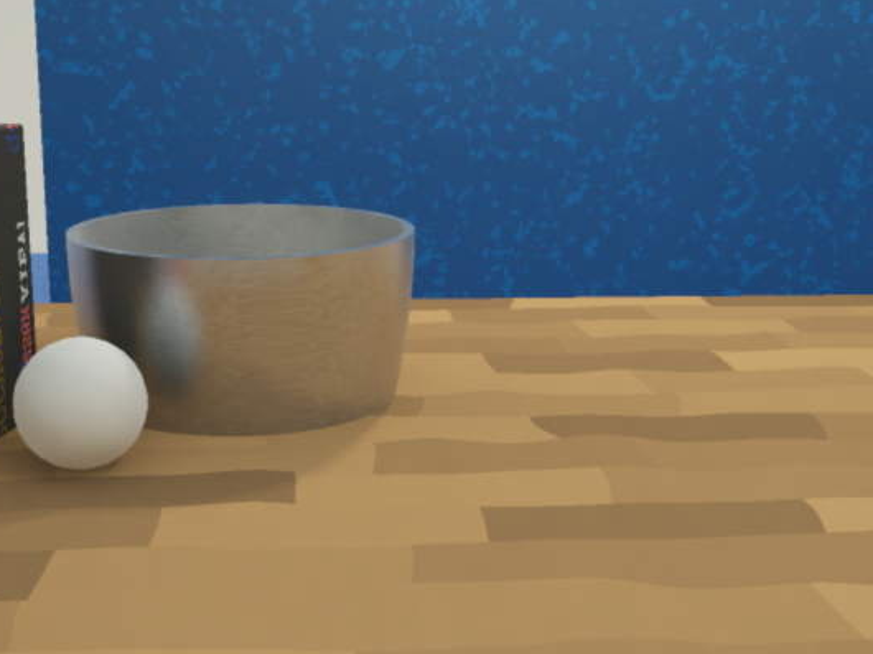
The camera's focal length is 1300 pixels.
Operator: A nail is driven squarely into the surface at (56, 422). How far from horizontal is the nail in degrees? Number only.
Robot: 0
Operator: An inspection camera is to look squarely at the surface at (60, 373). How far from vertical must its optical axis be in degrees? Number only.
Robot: 47
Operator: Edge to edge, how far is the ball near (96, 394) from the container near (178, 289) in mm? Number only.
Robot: 15
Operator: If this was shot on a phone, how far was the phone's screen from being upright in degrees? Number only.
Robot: 13
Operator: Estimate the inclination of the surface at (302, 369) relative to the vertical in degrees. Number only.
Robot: 8
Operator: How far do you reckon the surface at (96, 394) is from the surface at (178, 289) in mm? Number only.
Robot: 50
